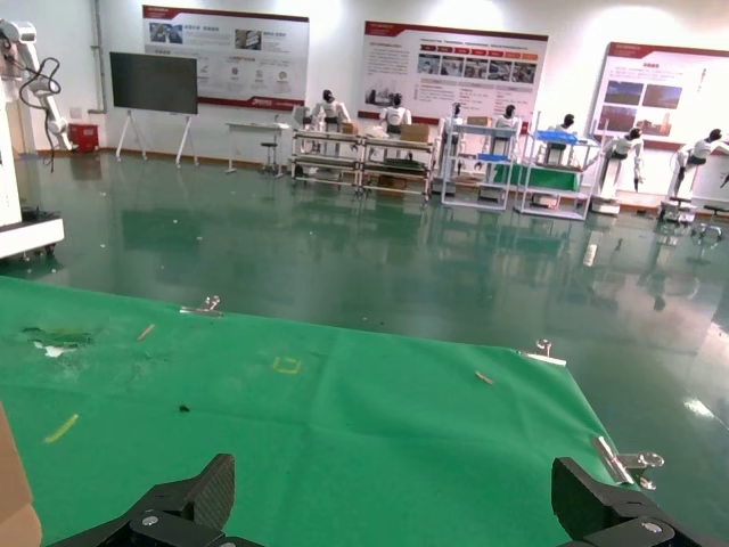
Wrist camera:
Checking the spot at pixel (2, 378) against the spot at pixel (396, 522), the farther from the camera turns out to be the spot at pixel (2, 378).
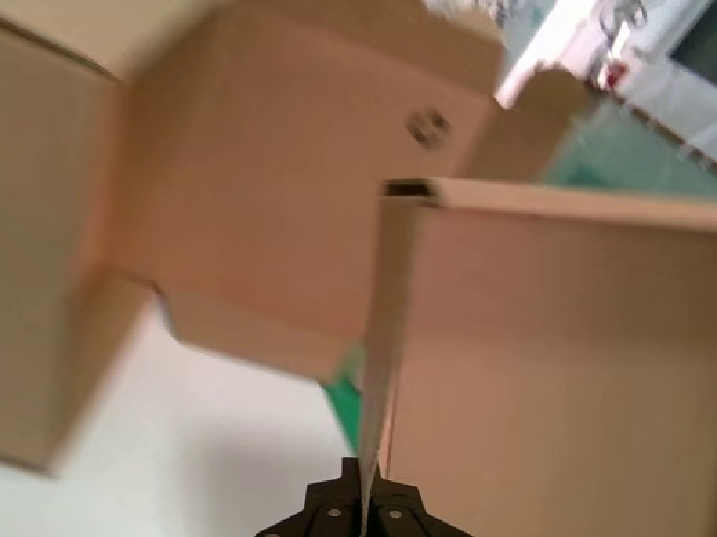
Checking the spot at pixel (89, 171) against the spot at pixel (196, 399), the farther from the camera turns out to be the spot at pixel (196, 399).
